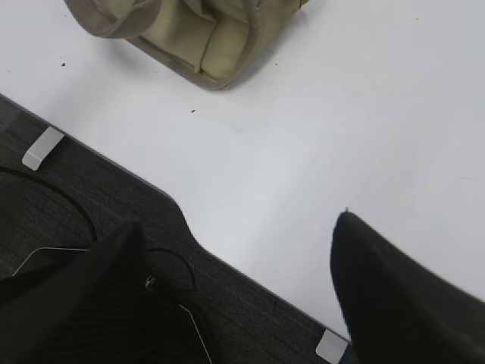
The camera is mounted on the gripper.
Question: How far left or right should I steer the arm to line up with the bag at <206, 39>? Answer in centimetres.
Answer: left by 2.6 centimeters

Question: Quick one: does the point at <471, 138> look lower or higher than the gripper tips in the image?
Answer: higher

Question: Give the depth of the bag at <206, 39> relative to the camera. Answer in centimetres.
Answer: about 34.1 centimeters

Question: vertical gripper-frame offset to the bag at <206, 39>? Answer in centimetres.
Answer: up by 3.9 centimeters

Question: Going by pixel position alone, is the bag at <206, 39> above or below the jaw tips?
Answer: above

